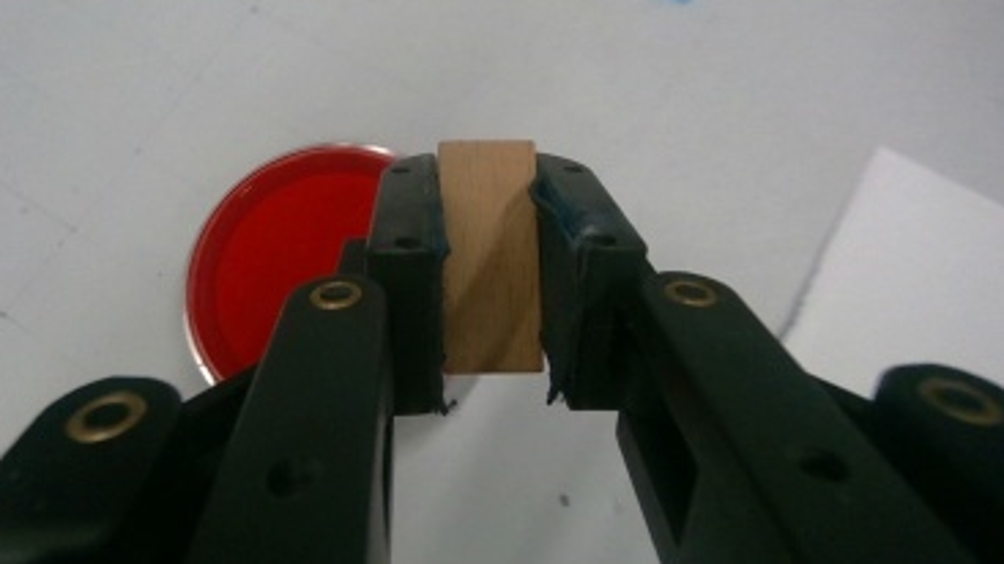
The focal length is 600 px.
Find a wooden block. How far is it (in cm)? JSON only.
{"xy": [485, 168], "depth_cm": 10.3}
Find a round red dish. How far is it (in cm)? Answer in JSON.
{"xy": [299, 206], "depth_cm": 16.4}
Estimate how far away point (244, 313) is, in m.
0.155
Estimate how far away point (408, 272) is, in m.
0.081
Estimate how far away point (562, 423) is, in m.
0.158
